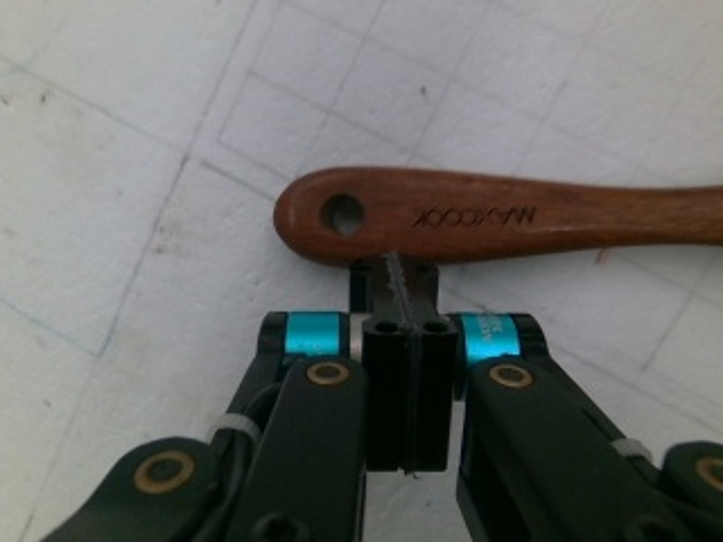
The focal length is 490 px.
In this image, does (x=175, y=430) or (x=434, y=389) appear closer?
(x=434, y=389)

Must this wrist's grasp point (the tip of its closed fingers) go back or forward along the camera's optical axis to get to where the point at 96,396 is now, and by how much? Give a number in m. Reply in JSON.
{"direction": "forward", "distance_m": 0.020}

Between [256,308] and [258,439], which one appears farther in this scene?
[256,308]

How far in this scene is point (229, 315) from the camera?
127mm

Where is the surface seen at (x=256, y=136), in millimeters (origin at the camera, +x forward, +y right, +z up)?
(122, -26, 34)

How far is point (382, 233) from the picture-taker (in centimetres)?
9.7

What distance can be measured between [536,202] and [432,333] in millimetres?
47

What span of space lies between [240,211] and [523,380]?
0.270ft

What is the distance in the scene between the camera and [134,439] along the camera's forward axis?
13.3 cm

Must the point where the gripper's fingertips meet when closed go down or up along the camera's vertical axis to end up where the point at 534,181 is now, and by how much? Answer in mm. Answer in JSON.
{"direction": "up", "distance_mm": 27}

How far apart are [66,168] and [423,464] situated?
119 millimetres

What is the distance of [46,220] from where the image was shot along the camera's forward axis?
0.132m

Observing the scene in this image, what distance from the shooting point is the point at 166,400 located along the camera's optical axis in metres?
0.131

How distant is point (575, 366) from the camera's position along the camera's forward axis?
0.380 feet

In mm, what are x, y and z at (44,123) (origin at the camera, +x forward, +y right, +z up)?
(130, -87, 41)

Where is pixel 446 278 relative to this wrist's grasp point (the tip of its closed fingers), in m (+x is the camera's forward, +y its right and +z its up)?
(0.004, 0.015, 0.006)

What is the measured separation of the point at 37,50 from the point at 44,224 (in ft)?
0.155

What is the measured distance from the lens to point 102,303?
0.132 metres

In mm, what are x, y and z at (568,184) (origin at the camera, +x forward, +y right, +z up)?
(110, 46, 19)

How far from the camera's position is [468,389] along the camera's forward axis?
2.79 inches

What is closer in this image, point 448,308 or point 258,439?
point 258,439

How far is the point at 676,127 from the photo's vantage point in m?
0.108

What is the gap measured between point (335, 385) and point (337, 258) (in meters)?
0.038

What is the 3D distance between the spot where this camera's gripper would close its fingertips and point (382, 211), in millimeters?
26
